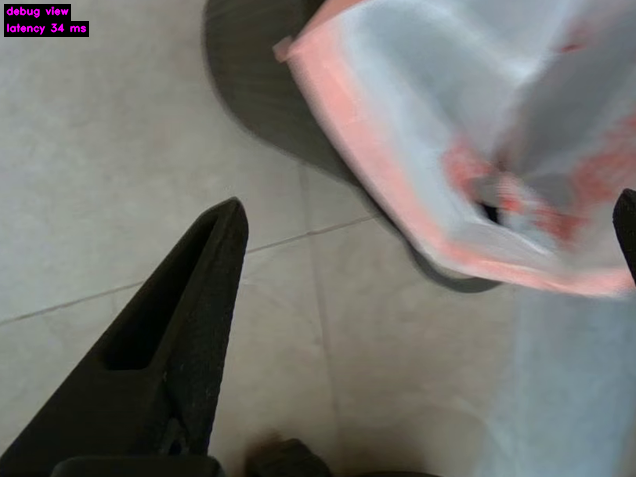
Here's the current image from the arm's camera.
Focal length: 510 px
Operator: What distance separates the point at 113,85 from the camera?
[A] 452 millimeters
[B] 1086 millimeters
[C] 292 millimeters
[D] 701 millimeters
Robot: [A] 452 millimeters
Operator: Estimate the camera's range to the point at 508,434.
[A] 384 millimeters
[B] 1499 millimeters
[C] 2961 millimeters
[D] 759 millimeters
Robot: [D] 759 millimeters
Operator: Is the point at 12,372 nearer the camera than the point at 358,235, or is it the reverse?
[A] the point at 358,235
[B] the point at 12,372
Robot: [B] the point at 12,372
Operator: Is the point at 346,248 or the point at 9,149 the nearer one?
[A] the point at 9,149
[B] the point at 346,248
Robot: [A] the point at 9,149
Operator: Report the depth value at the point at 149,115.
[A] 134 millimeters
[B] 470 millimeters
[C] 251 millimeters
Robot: [B] 470 millimeters
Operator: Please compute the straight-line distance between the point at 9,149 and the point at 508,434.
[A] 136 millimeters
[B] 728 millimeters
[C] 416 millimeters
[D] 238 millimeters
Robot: [B] 728 millimeters
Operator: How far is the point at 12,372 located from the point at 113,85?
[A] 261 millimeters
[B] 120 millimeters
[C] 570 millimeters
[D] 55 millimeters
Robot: [A] 261 millimeters
